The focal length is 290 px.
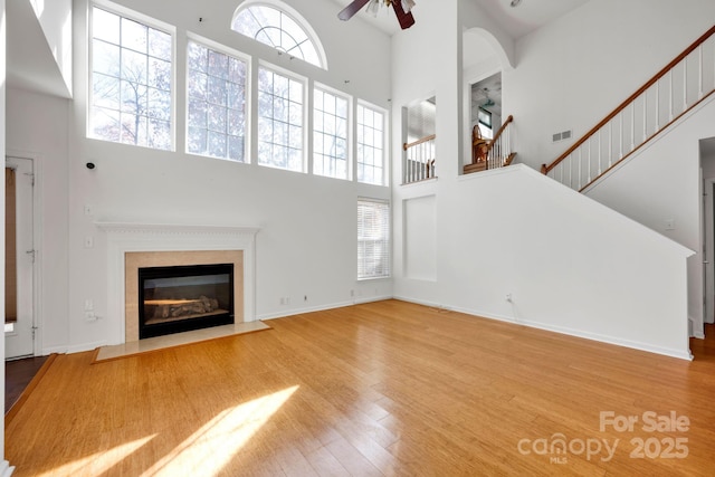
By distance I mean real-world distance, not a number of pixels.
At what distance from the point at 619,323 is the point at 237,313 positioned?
17.4 feet

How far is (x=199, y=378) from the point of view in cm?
285

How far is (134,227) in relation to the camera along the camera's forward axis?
3.78 meters

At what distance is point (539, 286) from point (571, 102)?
4082mm

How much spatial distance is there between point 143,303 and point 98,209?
1308 mm

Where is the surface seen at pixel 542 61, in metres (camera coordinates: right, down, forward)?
(3.96, -3.78, 6.29)

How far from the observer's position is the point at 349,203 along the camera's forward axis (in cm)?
612

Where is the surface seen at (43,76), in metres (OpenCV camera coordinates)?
(-3.22, -1.66, 3.01)

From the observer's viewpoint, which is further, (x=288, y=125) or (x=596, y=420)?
(x=288, y=125)

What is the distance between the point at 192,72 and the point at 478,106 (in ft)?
26.5

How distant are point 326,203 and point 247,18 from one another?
3.41 metres

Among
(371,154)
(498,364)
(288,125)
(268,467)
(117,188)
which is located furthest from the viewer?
(371,154)

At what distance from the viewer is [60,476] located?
5.41 feet

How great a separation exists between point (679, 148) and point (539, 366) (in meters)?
3.46

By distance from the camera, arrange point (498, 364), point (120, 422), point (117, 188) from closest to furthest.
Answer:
point (120, 422), point (498, 364), point (117, 188)

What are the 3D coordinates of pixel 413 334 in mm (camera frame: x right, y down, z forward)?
(794, 1352, 4133)

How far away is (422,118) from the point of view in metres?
8.20

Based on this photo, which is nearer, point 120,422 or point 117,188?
point 120,422

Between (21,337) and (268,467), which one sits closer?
(268,467)

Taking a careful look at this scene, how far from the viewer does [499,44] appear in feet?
20.7

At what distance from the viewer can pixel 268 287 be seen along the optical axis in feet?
16.4

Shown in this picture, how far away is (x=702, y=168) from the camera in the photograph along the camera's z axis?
177 inches

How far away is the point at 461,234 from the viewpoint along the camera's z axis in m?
5.45
